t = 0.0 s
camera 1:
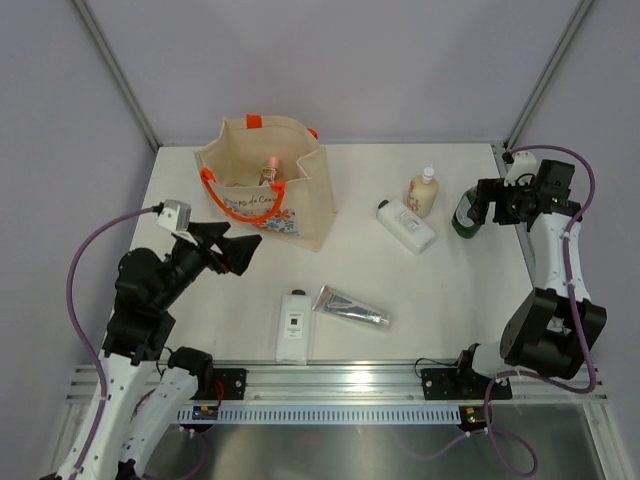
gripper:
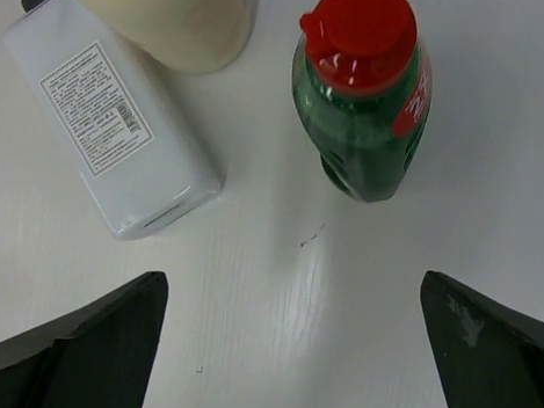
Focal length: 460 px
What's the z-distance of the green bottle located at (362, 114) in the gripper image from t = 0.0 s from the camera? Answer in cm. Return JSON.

{"answer_cm": 14.5}

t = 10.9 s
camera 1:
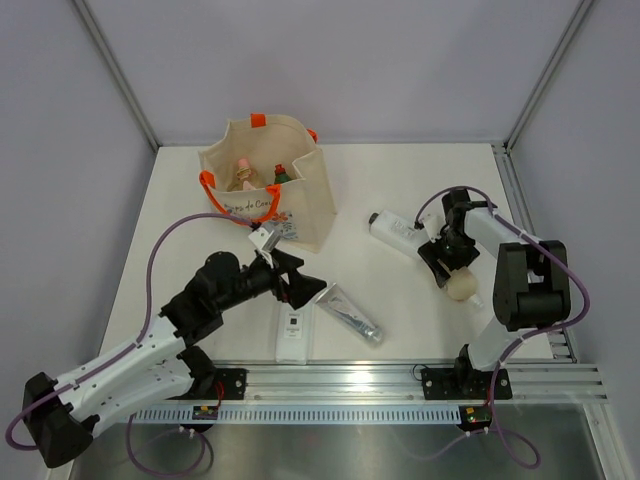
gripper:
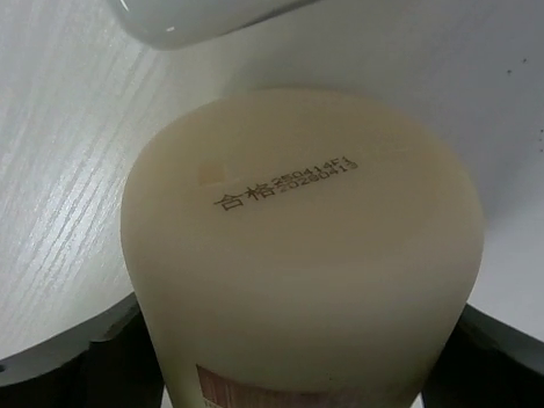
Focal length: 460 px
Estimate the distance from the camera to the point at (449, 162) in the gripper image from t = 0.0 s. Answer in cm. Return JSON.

{"answer_cm": 30.4}

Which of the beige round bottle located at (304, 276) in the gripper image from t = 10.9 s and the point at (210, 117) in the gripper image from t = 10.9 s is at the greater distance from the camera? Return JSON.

{"answer": "point at (210, 117) in the gripper image from t = 10.9 s"}

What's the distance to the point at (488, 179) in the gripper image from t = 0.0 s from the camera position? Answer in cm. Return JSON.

{"answer_cm": 30.0}

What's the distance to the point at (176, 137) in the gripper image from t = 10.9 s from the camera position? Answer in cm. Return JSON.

{"answer_cm": 9.9}

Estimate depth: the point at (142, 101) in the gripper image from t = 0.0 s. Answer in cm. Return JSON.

{"answer_cm": 29.5}

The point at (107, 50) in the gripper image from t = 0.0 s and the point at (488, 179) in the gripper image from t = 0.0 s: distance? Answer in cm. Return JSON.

{"answer_cm": 26.4}

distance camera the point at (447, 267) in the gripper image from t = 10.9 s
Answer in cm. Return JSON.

{"answer_cm": 8.1}

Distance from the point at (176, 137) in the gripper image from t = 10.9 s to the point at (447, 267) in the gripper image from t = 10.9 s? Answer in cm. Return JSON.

{"answer_cm": 6.1}

